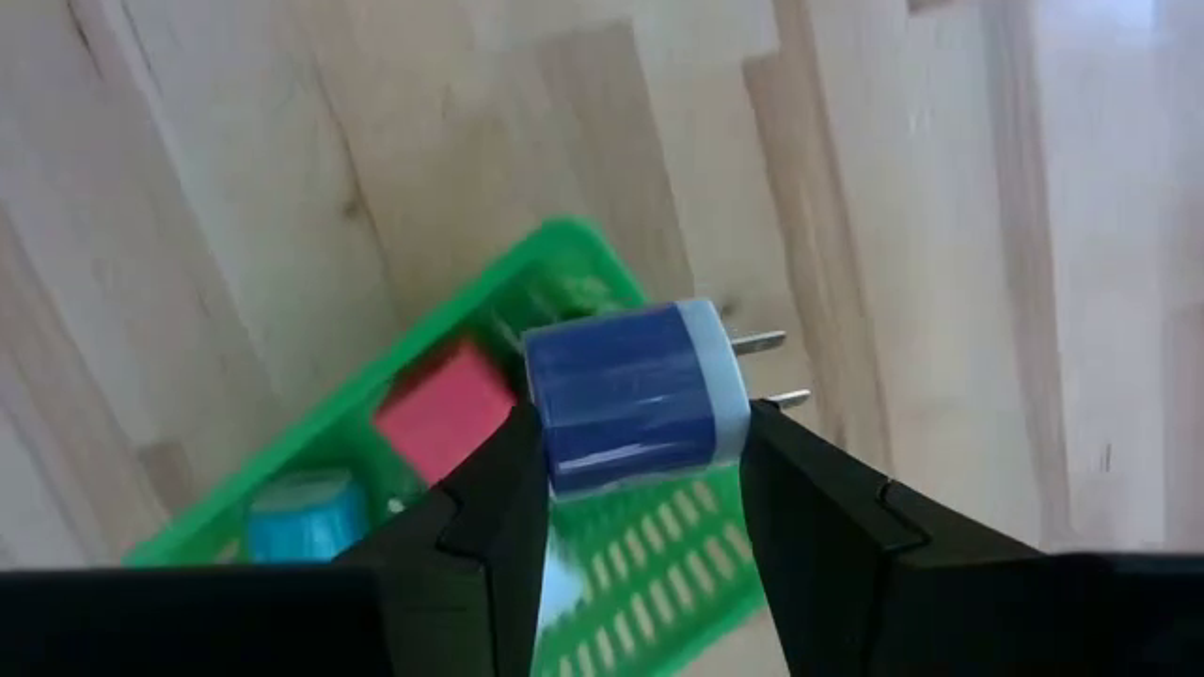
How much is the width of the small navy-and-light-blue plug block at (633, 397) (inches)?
~1.3 in.
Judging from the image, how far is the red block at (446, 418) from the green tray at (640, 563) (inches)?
~3.0 in.
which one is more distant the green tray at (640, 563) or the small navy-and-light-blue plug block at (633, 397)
The green tray.
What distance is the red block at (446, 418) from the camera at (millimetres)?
~160 mm.
